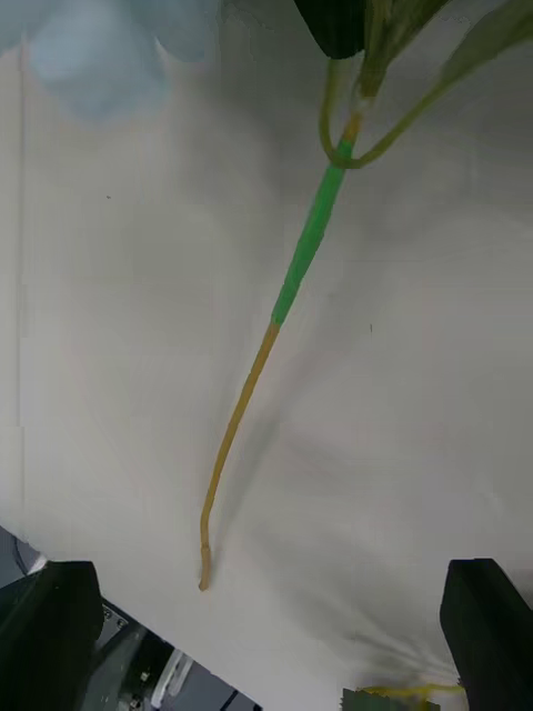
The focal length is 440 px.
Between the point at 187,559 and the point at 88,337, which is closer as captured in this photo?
the point at 88,337

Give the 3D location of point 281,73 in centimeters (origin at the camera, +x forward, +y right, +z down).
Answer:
(11.6, 0.6, -7.6)

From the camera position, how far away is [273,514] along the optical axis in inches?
6.94

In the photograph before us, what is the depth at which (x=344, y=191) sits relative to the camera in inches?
4.76

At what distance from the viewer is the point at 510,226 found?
0.108 meters

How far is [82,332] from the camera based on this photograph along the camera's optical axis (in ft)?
0.600

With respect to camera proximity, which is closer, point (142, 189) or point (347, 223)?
point (347, 223)

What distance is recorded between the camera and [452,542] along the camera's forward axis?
0.147 metres

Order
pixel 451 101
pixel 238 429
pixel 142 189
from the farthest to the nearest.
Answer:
pixel 238 429, pixel 142 189, pixel 451 101

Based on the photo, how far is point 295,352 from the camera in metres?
0.145

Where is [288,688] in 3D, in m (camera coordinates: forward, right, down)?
(0.216, 0.014, 0.166)

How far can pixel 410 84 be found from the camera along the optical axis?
4.15 inches

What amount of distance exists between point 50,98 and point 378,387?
147mm

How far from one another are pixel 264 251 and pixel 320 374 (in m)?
0.044

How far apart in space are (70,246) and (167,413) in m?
0.076

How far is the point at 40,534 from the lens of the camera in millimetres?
262

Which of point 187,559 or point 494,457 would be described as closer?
point 494,457

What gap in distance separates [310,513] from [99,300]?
0.385 ft

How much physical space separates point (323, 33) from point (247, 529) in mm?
171

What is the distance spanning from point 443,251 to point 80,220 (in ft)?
0.416

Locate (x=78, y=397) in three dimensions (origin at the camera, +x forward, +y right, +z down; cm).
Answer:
(20.0, -8.4, 1.8)

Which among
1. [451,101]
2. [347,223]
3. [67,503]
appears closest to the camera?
[451,101]

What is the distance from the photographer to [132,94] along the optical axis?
11.2 centimetres
